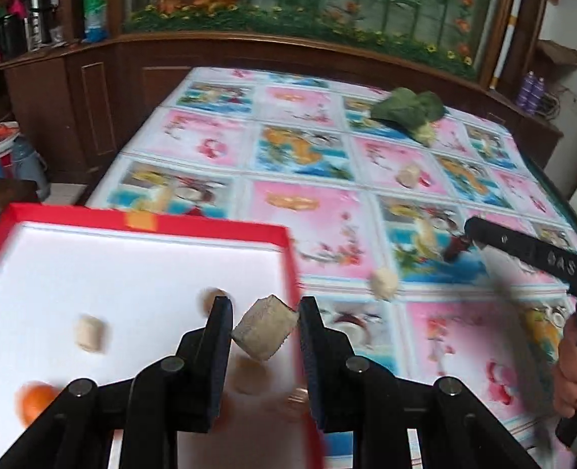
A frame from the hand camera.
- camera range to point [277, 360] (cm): 20.2
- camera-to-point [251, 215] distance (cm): 30.8
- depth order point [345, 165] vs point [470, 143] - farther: point [470, 143]
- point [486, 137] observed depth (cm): 58.5
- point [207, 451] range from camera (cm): 14.7
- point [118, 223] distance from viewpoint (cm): 23.7
